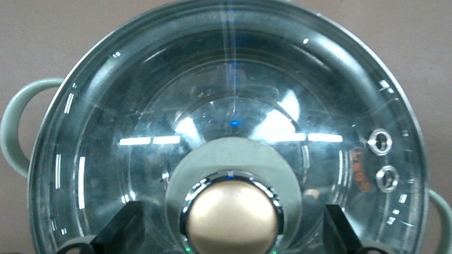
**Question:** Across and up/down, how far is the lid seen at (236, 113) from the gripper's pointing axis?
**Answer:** Right: 0.1 centimeters, up: 5.7 centimeters.

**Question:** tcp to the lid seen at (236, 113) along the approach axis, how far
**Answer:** 0.7 centimeters.

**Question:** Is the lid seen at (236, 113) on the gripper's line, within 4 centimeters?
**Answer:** Nope.

